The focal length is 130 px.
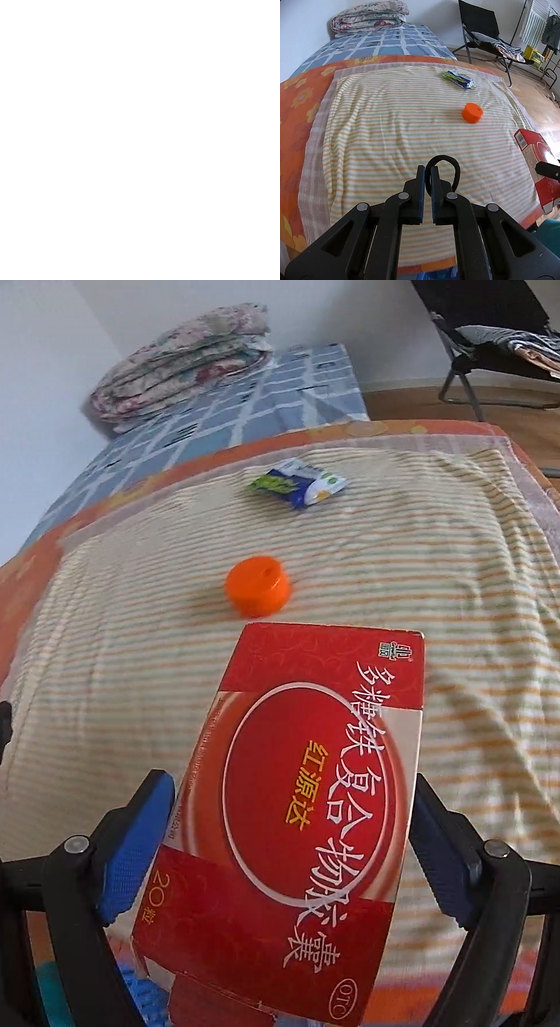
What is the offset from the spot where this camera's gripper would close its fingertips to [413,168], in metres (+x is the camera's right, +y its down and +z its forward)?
(-0.016, 0.015, 0.081)

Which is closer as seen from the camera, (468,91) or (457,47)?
(468,91)

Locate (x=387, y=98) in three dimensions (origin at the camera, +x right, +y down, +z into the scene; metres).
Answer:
(-0.075, -0.096, 0.290)

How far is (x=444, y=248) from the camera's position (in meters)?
0.149

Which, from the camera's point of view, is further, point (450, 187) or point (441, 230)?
point (441, 230)

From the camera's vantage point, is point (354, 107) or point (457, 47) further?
point (457, 47)

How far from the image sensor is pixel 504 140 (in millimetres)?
269

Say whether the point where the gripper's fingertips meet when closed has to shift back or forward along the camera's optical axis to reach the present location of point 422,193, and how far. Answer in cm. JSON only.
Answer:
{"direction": "back", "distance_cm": 4.8}

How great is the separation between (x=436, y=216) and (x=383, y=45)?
0.808 meters

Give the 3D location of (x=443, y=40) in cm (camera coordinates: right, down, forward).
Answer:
(29.5, -132.4, 139.1)

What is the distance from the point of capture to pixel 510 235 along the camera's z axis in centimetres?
4.4

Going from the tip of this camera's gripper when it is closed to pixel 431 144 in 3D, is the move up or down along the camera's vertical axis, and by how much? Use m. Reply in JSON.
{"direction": "up", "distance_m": 0.022}

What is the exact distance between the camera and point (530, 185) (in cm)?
21.4

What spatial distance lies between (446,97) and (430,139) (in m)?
0.135

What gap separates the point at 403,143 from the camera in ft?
0.767

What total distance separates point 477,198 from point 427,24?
5.979 feet

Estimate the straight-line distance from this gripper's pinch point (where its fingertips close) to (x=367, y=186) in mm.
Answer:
111

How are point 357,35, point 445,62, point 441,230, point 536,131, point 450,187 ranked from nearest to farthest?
point 450,187 < point 441,230 < point 536,131 < point 445,62 < point 357,35

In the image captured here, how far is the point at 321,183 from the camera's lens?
174 mm

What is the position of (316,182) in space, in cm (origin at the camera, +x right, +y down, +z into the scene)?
(-18.3, 7.6, 17.4)

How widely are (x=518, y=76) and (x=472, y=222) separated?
2.155m

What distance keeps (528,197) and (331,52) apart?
3.562 feet

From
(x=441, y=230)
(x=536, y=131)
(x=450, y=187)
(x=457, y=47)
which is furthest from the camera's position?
(x=457, y=47)

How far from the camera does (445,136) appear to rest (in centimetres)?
25.3

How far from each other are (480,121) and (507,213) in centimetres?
21.3

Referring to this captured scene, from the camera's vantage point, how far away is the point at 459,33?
1.284m

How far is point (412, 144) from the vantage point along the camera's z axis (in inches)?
9.23
